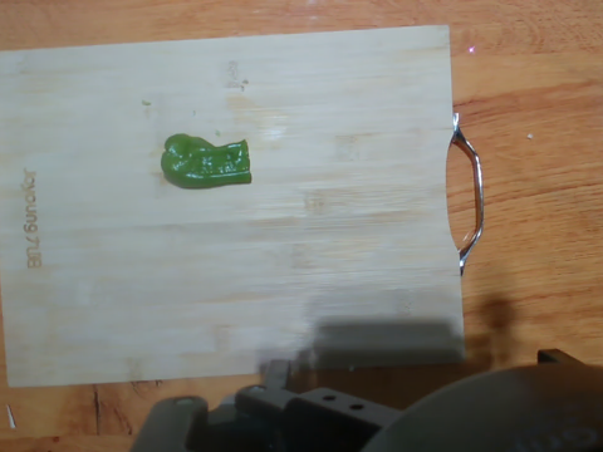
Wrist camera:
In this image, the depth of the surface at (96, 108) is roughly 0.411 meters.
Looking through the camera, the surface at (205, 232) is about 0.412 meters away.
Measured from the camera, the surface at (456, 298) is 0.411 meters away.
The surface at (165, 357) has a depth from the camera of 0.417 meters.
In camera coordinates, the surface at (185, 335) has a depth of 0.416 meters.
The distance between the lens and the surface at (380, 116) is 0.408 meters.
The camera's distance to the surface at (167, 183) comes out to 0.411 meters.
